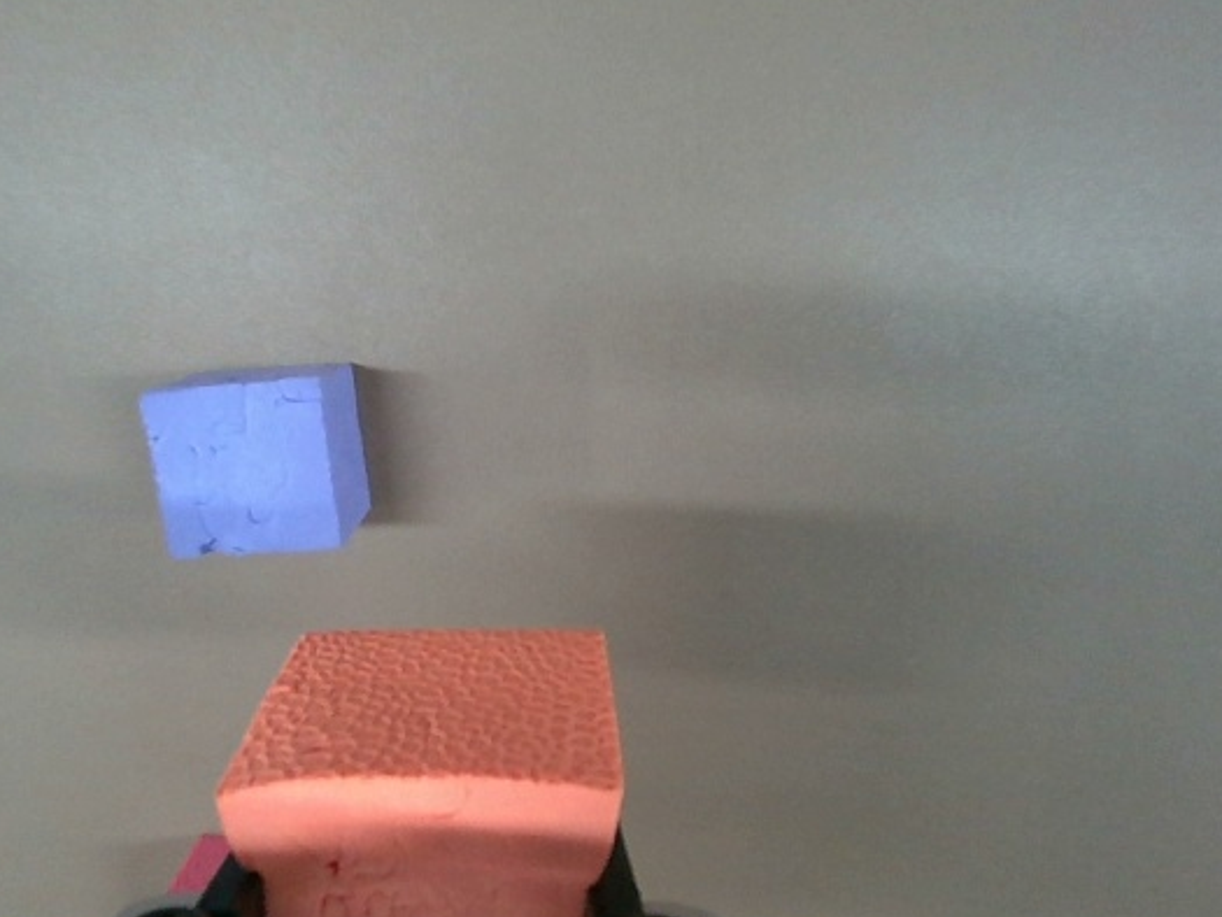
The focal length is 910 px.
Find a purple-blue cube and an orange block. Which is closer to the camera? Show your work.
Purple-blue cube: pixel (259, 455), depth ~ 30.3 cm
Orange block: pixel (420, 794), depth ~ 13.0 cm
Depths: 13.0 < 30.3
Closer: orange block
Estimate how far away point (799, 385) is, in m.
0.343
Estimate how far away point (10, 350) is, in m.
0.355
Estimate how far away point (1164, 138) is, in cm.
31.2
